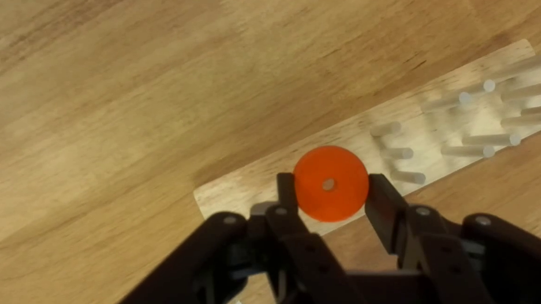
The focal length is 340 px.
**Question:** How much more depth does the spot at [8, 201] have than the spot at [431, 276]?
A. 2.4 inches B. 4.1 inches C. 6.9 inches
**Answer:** B

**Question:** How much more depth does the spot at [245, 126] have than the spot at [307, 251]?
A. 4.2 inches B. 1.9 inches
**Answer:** A

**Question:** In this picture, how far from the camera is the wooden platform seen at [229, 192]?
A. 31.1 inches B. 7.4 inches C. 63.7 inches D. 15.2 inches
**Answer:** B

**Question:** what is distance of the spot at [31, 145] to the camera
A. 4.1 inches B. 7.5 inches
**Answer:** B

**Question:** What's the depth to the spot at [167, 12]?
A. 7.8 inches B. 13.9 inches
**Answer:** A

